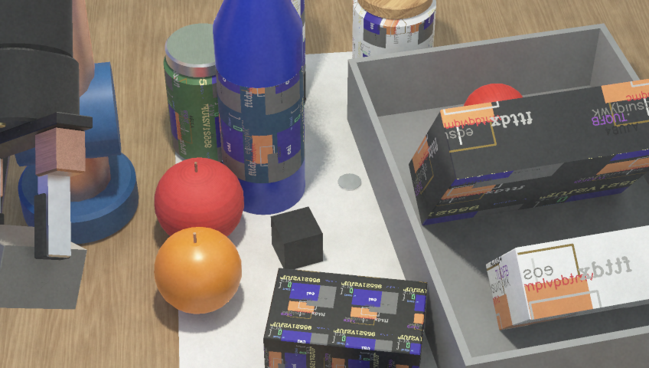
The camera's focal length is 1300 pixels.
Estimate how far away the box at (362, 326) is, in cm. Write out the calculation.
True span ≈ 12.2 cm
Endpoints: (267, 317), (422, 332)
Span in the image = √((422 − 267)² + (332 − 317)²) = 156 px
Distance = focal length × true span ÷ span in the image = 1300 × 12.2 ÷ 156 = 101.7 cm
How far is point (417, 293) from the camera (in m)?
1.041
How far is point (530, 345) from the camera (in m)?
1.077
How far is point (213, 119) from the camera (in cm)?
120.0
